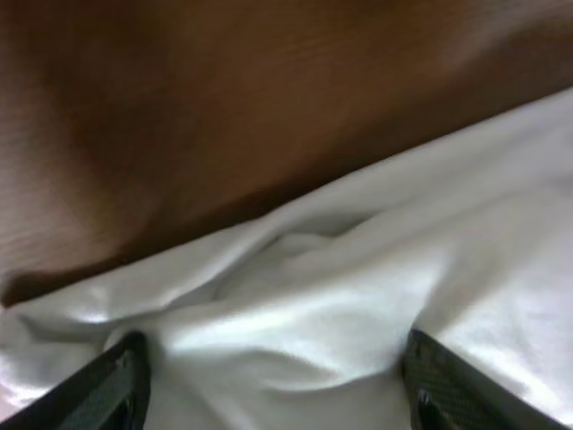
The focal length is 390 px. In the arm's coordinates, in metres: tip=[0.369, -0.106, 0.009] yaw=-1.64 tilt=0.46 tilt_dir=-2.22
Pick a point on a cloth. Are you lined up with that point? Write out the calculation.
Cloth: pixel (263, 354)
Where the gripper would land: (270, 343)
Offset right in the image ~ -0.002 m
Offset up in the image ~ -0.003 m
Image right, in the arm's axes = (cos(yaw), sin(yaw)) = (cos(-1.64), sin(-1.64)) = (-0.069, -0.998)
Image up, in the arm's axes = (-sin(yaw), cos(yaw)) = (0.998, -0.069)
Move = offset right * image right + offset up * image up = -0.002 * (-0.069, -0.998) + (-0.003) * (0.998, -0.069) = (-0.003, 0.002) m
Goal = tip + move = (0.369, -0.106) + (-0.003, 0.002) = (0.366, -0.104) m
Length of the move = sqrt((-0.003)**2 + 0.002**2) = 0.004 m
Lined up (within 0.02 m)? 0.004 < 0.02, so yes
